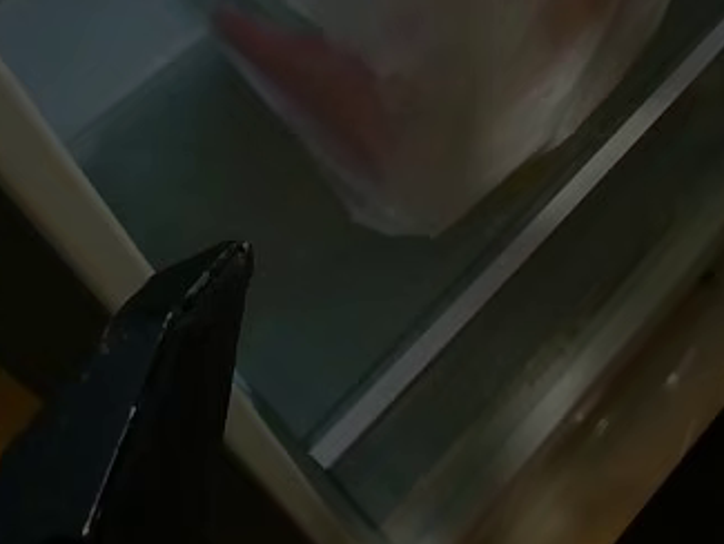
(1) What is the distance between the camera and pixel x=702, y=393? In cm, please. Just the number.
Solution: 69.2
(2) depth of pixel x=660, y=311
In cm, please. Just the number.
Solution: 67.5
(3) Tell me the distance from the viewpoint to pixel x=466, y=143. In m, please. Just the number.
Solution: 0.433
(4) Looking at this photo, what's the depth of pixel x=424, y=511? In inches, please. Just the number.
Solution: 23.2
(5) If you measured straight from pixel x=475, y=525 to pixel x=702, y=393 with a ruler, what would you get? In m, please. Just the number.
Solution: 0.213
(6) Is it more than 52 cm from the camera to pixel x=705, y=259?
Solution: yep
